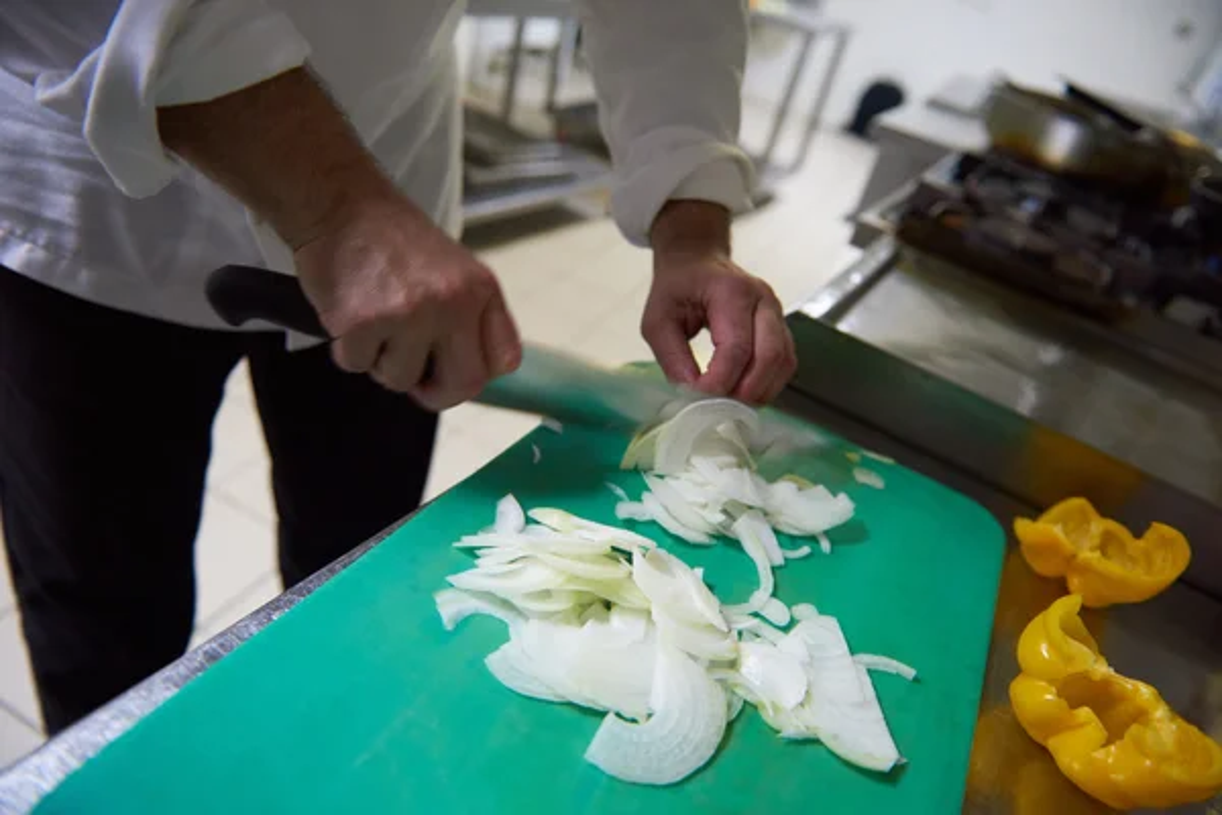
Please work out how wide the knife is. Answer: approx. 4.3 centimetres
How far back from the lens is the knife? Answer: approx. 62.8 centimetres
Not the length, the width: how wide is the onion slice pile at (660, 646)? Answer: approx. 21.4 centimetres
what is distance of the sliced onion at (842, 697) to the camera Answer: approx. 54.6 centimetres
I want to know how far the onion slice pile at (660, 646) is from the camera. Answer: approx. 54.0 centimetres
